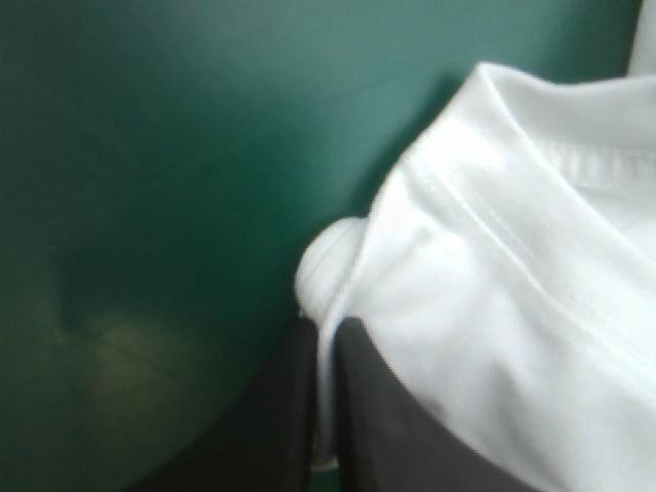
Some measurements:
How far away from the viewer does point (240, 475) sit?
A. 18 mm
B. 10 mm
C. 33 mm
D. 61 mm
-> D
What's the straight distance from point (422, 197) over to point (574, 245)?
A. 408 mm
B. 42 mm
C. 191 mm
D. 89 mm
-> B
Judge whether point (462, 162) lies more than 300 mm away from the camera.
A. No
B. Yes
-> A
